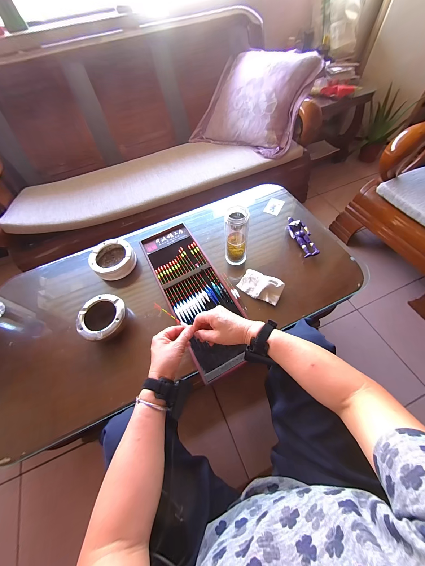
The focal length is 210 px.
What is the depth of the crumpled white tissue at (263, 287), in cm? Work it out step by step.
Edges: (240, 279), (281, 295)
Actual span ≈ 13.3 cm
Apparent span = √((281 − 240)² + (295 − 279)²) = 44 px
Depth = focal length × actual span / apparent span = 210 × 13.3 / 44 = 63.5 cm
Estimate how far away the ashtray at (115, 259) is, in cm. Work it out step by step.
Edges: (88, 259), (137, 259)
Actual span ≈ 16.9 cm
Apparent span = 137 − 88 = 49 px
Depth = focal length × actual span / apparent span = 210 × 16.9 / 49 = 72.4 cm
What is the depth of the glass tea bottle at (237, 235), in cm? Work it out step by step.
Edges: (237, 205), (233, 266)
Actual span ≈ 18.4 cm
Apparent span = √((237 − 233)² + (266 − 205)²) = 61 px
Depth = focal length × actual span / apparent span = 210 × 18.4 / 61 = 63.3 cm
